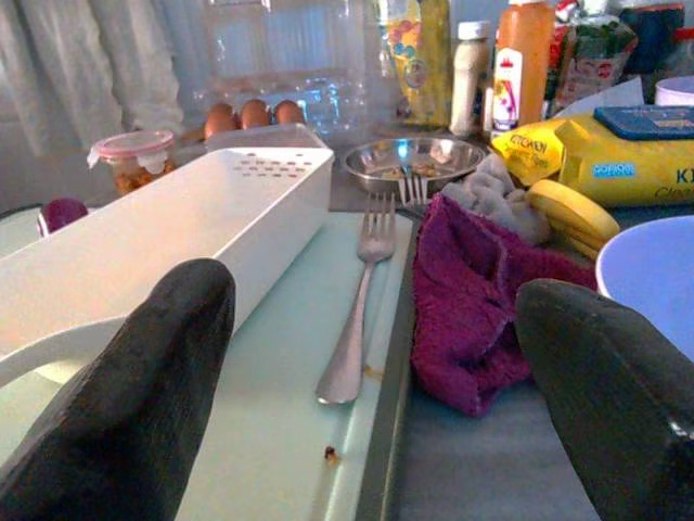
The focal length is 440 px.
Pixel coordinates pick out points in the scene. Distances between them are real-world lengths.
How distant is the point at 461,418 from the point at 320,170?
0.182m

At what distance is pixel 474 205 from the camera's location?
336 millimetres

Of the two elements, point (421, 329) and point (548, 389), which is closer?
point (548, 389)

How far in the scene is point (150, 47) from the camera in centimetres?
68.1

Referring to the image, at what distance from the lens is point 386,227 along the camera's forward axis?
1.053ft

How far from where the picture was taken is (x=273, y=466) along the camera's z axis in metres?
0.162

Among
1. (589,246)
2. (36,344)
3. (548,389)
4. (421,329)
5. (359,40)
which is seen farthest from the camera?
(359,40)

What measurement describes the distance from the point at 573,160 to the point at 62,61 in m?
0.784

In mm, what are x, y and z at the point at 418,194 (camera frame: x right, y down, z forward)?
(54, -54, 364)

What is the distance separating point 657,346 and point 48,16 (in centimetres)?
90.6

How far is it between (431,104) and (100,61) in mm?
534

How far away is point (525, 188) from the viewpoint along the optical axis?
0.366 m

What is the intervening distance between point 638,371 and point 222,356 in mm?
75

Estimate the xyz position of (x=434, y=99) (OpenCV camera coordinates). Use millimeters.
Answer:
(111, -219, 598)

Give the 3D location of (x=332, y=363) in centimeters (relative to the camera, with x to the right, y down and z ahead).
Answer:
(-0.9, 4.8, 20.3)

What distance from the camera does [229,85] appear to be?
618 millimetres

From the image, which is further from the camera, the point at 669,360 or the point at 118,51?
the point at 118,51

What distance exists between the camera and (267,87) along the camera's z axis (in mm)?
612

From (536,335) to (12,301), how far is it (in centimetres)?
22.5

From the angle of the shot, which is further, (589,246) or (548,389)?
(589,246)

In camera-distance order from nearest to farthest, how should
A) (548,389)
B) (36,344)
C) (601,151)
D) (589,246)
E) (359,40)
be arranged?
(548,389) < (36,344) < (589,246) < (601,151) < (359,40)

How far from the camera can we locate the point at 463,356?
7.92 inches

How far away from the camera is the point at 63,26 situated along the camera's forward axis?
687mm
